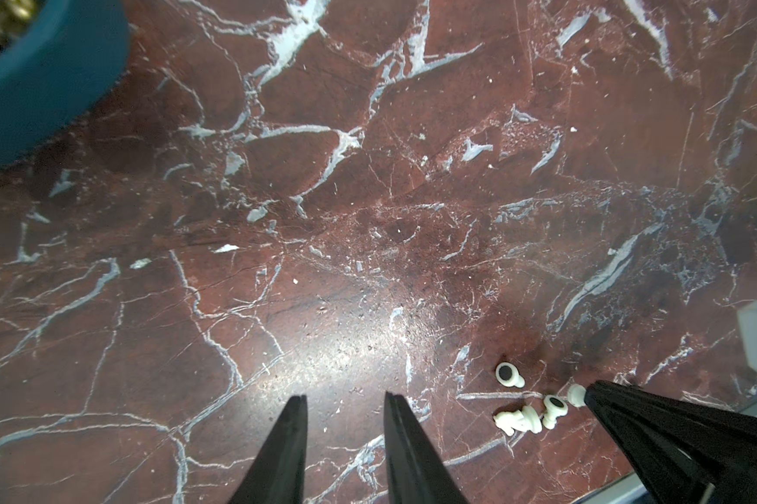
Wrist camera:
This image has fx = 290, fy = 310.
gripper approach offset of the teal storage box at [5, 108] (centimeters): 6.3
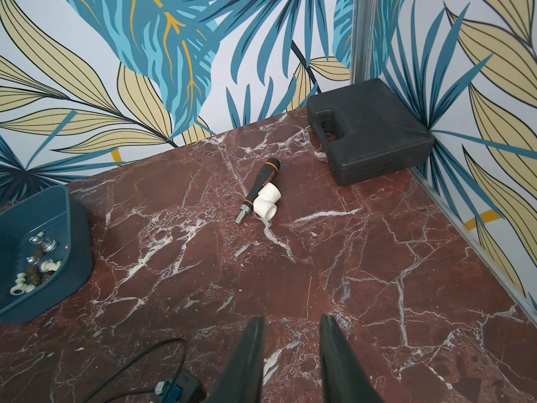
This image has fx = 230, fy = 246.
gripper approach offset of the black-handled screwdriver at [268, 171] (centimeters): 38.4
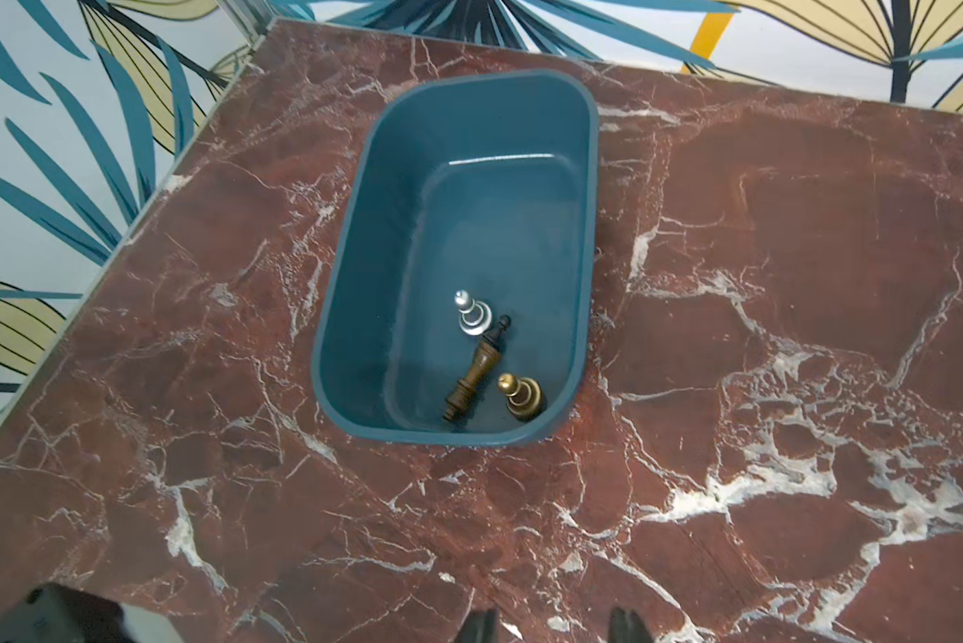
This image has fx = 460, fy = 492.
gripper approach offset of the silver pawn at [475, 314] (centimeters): 24.4
